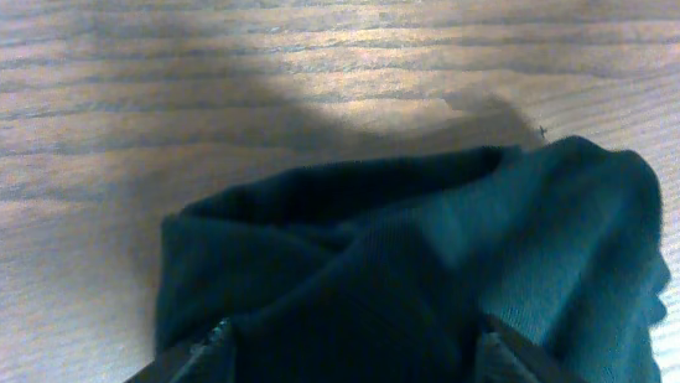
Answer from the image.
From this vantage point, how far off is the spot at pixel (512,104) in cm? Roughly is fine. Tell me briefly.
Approximately 21 cm.
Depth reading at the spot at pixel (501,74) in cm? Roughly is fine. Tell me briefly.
It's roughly 21 cm from the lens.
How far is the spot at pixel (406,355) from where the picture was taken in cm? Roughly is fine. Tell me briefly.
The camera is 10 cm from the spot at pixel (406,355).
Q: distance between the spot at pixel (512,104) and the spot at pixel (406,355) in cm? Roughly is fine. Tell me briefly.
About 16 cm.
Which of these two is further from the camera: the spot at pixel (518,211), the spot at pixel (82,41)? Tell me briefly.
The spot at pixel (82,41) is further away.
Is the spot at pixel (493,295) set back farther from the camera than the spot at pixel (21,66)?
No
